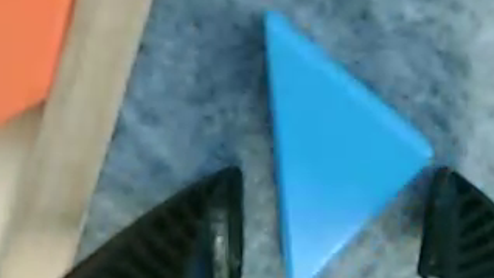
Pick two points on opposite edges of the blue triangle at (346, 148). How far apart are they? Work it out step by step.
Physical size ≈ 2.5 cm
Edges: (274, 155), (428, 141)
Apparent size = √((428 − 274)² + (155 − 141)²) = 155 px
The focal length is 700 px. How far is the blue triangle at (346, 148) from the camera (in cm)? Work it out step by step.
Depth = focal length × physical size ÷ apparent size = 700 × 2.5 ÷ 155 = 11.3 cm
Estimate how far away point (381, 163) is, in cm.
11.1
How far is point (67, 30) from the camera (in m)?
0.101
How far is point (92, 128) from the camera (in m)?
0.106
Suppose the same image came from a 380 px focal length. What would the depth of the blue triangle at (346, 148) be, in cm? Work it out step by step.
Depth = focal length × physical size ÷ apparent size = 380 × 2.5 ÷ 155 = 6.1 cm
